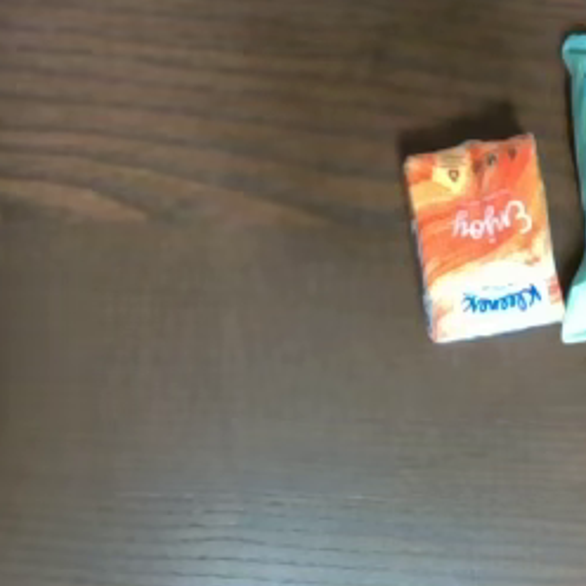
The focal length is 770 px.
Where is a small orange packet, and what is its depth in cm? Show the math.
Location: (480, 225)
Edge pixels: (467, 142), (498, 331)
Apparent size = √((498 - 467)² + (331 - 142)²) = 192 px
Physical size ≈ 7.5 cm
Distance from the camera = focal length × physical size / apparent size = 770 × 7.5 / 192 = 30.1 cm
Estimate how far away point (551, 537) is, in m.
0.330
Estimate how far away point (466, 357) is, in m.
0.326
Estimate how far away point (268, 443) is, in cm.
32.3
